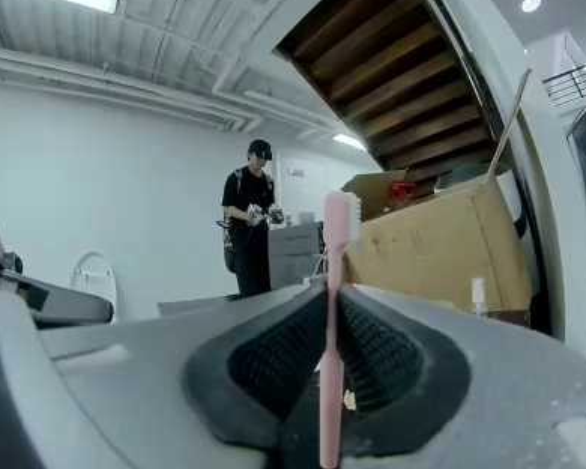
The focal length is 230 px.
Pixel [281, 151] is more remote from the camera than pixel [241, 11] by 1.83 m.
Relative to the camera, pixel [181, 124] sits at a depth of 2.33 m.
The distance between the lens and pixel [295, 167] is 3.22 m.
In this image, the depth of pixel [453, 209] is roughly 0.40 m.
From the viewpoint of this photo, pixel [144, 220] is 2.13 m away.
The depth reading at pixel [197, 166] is 2.45 m.
